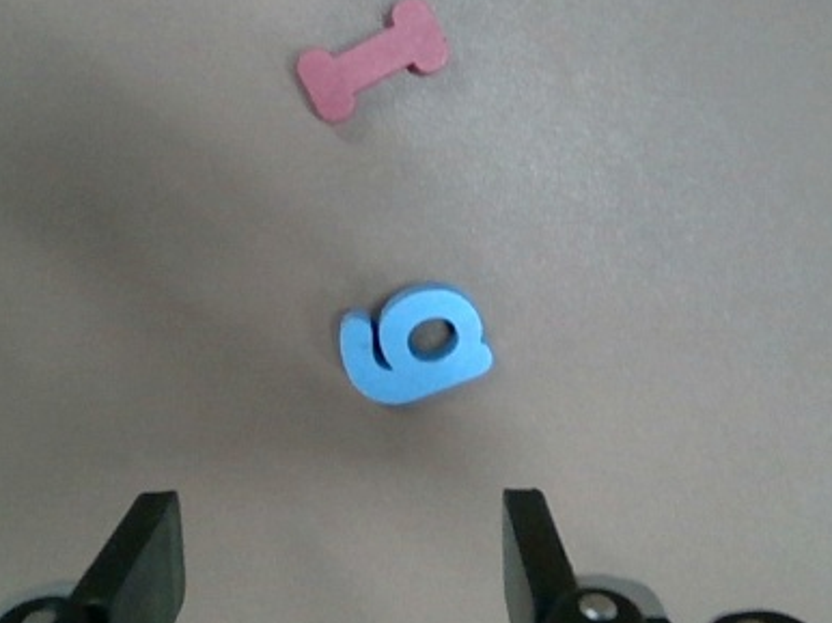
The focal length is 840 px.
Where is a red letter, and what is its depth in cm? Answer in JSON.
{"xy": [371, 63], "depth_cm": 17.9}
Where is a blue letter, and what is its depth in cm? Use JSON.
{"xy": [417, 341], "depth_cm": 19.3}
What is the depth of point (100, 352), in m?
0.190
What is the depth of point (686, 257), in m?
0.197
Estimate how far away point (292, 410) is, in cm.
19.5
